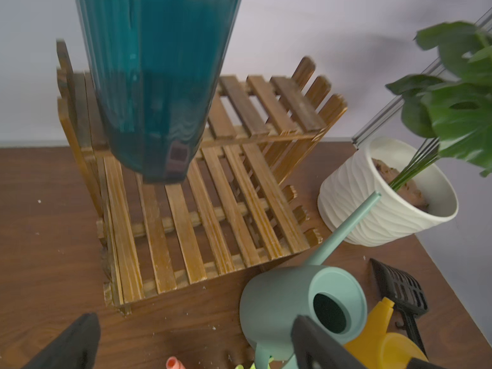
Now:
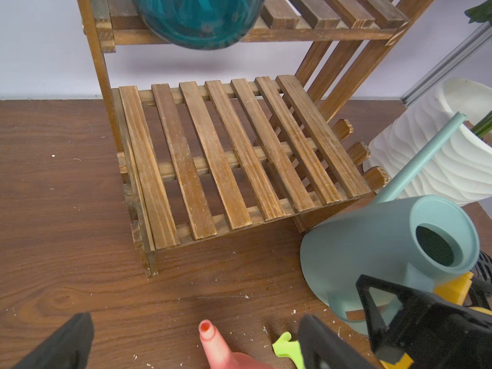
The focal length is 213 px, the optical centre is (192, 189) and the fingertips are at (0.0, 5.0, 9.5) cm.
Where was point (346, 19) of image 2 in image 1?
[277, 127]
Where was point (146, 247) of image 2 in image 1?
[116, 301]
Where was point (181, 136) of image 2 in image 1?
[153, 199]
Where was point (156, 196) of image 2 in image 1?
[128, 255]
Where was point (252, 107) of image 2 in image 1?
[216, 172]
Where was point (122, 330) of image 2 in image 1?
[101, 366]
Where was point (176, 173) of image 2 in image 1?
[146, 234]
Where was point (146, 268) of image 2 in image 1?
[123, 309]
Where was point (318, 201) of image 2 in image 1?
[265, 256]
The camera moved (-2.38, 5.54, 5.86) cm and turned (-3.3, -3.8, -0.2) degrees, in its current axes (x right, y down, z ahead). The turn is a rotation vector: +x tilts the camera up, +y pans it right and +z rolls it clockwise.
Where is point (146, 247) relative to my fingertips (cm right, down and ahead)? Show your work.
In image 1: (116, 301)
Lens distortion: small, but non-square pixels can throw off triangulation
Depth by eye ≈ 20.1 cm
Right of the camera ≈ -4.3 cm
Down from the camera ≈ 5.1 cm
From the fingertips = (right, down, depth) − fingertips = (-4.3, 5.1, 20.1) − (0.0, 5.0, 9.5) = (-4.3, 0.1, 10.6) cm
Is that point where the fingertips would close? no
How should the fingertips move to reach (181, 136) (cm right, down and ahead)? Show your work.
In image 1: (153, 199)
Lens distortion: small, but non-square pixels can throw off triangulation
Depth by eye ≈ 25.6 cm
Right of the camera ≈ -1.4 cm
Down from the camera ≈ -6.0 cm
From the fingertips = (right, down, depth) − fingertips = (-1.4, -6.0, 25.6) − (0.0, 5.0, 9.5) = (-1.4, -11.0, 16.1) cm
Is that point where the fingertips would close? no
